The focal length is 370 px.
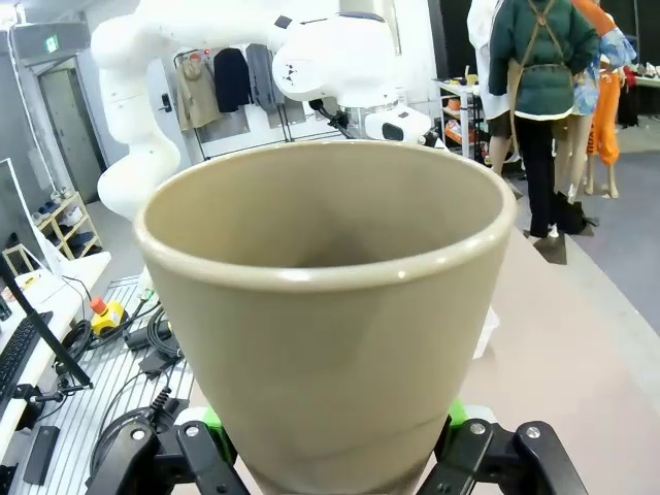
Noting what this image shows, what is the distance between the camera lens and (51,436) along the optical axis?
57.1cm

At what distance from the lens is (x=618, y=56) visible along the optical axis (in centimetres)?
131.8

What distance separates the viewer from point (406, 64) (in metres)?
3.509

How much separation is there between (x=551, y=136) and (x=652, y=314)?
105.6 centimetres

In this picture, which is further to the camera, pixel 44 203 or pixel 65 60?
pixel 65 60

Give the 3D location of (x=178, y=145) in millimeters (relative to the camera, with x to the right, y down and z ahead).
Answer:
(-1579, -1188, 3536)

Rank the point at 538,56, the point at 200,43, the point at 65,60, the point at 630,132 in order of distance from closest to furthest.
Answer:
the point at 200,43 → the point at 538,56 → the point at 65,60 → the point at 630,132

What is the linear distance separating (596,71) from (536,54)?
1.638 ft

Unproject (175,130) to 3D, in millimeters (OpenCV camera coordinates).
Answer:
(-1597, -1336, 3459)

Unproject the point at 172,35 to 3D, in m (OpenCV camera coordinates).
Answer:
(-0.265, -0.375, 0.506)

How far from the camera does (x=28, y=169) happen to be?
2.438 metres

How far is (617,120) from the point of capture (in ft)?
11.423

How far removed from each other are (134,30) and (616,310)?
206.6 centimetres

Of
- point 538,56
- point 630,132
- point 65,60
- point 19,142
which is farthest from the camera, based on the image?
point 630,132

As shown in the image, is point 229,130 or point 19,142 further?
point 229,130

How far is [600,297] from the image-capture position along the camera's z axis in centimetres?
153.2

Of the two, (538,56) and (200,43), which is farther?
(538,56)

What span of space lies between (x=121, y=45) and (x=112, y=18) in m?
3.705

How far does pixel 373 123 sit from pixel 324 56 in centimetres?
10.9

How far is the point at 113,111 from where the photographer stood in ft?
2.096

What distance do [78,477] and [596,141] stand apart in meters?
3.171

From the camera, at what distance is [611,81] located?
1740 millimetres

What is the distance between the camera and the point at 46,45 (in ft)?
8.237
